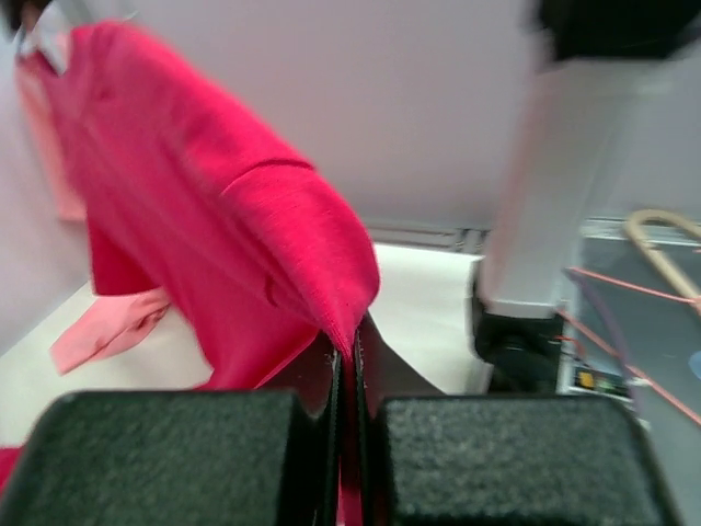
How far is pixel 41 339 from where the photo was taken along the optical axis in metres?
0.69

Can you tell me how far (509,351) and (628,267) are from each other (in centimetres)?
28.0

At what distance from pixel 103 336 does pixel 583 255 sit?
68.9 cm

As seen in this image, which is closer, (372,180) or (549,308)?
(549,308)

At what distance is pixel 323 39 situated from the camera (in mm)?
597

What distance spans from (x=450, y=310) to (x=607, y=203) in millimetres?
280

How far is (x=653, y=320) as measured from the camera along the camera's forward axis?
1.507 feet

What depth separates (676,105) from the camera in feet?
1.60

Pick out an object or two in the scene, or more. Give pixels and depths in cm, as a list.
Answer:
- pink garment [104,329]: 64.5 cm

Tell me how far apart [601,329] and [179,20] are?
0.74m

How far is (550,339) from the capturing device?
355 mm

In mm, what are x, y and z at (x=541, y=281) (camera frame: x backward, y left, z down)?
(-312, -137, 11)

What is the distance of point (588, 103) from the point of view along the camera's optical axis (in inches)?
8.77

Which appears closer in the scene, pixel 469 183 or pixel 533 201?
pixel 533 201

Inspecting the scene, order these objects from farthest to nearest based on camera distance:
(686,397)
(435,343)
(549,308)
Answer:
(435,343) > (686,397) > (549,308)

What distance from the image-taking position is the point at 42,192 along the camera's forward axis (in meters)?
0.72

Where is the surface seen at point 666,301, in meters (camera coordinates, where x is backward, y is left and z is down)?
(-0.471, -0.347, 0.039)

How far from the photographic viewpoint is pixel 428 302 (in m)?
0.56
